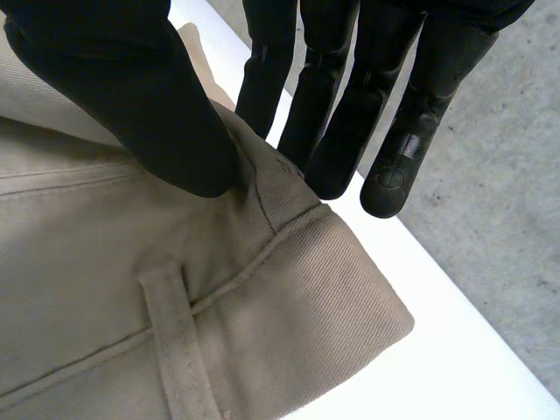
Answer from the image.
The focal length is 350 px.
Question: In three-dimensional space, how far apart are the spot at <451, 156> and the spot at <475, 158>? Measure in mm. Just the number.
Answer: 36

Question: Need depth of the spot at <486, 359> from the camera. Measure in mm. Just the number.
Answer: 490

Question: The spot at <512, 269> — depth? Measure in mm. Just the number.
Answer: 557

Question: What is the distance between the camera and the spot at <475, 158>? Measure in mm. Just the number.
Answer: 559

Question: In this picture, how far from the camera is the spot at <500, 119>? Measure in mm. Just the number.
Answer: 533

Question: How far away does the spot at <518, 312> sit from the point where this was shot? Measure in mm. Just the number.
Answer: 563

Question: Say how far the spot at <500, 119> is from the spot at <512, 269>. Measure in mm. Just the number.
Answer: 243

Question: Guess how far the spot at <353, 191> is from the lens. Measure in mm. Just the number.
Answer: 589

